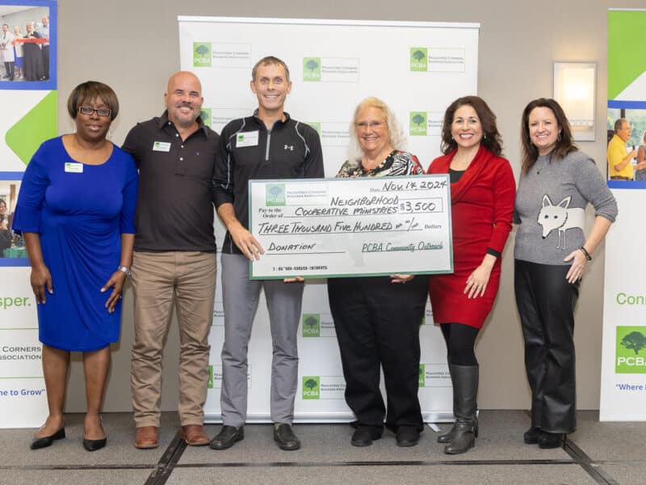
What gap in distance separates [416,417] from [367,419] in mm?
238

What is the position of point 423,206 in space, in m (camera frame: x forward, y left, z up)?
(2.86, -0.46, 0.16)

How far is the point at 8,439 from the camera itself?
3.14 m

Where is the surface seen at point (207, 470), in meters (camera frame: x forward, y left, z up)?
(2.72, 0.50, -0.99)

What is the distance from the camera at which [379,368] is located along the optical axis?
10.2ft

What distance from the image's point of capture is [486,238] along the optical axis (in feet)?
9.47

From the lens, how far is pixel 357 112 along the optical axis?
116 inches

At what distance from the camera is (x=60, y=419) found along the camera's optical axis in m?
3.07

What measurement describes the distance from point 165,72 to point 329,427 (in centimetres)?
222

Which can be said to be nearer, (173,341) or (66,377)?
(66,377)

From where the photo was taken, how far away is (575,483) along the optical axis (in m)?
2.60

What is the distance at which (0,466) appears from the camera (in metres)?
2.78

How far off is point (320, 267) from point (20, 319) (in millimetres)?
1679

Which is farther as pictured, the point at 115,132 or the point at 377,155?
the point at 115,132

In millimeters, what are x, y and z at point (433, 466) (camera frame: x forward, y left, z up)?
(2776, -486, -985)

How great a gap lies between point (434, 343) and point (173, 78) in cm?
195

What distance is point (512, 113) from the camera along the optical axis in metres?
3.79

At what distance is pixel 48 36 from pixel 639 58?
122 inches

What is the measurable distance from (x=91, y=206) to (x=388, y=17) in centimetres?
205

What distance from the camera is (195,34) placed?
10.8 feet
